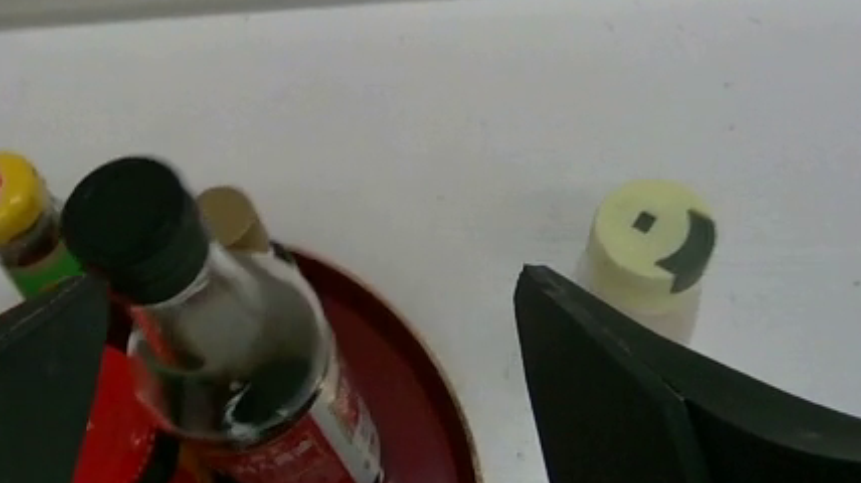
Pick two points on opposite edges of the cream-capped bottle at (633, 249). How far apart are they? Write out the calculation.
Real size ≈ 4.5 cm
Opposite edges: (589, 238), (706, 269)
Size in pixels = √((706 − 589)² + (269 − 238)²) = 121 px
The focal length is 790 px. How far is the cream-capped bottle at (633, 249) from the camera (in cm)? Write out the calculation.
Depth = focal length × real size / size in pixels = 790 × 4.5 / 121 = 29.4 cm
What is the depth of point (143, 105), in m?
0.55
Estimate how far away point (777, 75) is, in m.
0.47
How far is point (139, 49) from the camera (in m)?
0.58
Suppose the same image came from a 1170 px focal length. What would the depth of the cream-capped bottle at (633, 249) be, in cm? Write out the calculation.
Depth = focal length × real size / size in pixels = 1170 × 4.5 / 121 = 43.5 cm
